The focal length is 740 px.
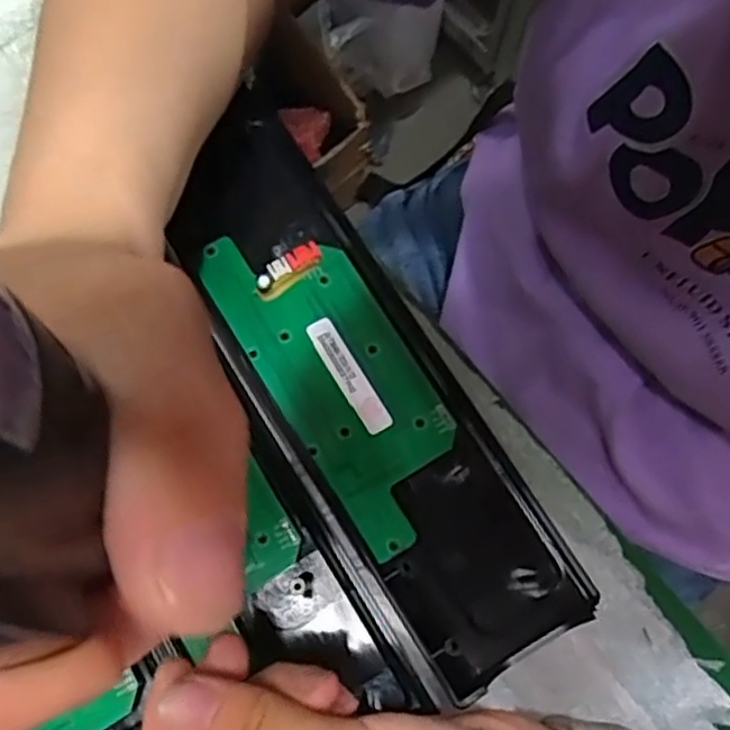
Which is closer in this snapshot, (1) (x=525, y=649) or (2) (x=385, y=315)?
(1) (x=525, y=649)

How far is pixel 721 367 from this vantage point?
0.296 m

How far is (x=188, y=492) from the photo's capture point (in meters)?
0.094

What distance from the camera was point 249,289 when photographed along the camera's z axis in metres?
0.291

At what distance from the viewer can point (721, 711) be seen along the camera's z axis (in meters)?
0.269

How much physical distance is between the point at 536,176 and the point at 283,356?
0.144 meters

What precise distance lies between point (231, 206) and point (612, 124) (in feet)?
0.494

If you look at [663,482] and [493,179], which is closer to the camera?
[663,482]

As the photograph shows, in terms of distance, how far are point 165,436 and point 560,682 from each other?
21.7 cm

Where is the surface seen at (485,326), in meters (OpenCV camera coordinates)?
(0.070, -0.022, 0.436)

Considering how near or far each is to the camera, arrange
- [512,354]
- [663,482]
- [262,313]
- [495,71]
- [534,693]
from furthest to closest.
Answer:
[495,71] > [512,354] > [663,482] > [262,313] > [534,693]

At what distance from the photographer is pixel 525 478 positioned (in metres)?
0.288

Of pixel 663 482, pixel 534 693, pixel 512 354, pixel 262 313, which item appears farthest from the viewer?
pixel 512 354

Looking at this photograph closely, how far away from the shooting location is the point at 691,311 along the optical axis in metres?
0.305

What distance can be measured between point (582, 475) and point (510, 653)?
0.595ft

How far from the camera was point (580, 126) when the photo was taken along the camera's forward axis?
0.953 ft

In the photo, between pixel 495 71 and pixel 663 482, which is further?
pixel 495 71

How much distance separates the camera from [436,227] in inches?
19.77

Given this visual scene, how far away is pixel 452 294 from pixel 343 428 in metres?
0.199

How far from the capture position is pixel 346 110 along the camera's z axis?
101.7 cm

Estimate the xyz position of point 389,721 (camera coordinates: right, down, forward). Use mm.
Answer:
(6, 96, 195)

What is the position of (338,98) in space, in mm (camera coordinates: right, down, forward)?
(-35, -351, 1006)

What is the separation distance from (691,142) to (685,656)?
184 millimetres
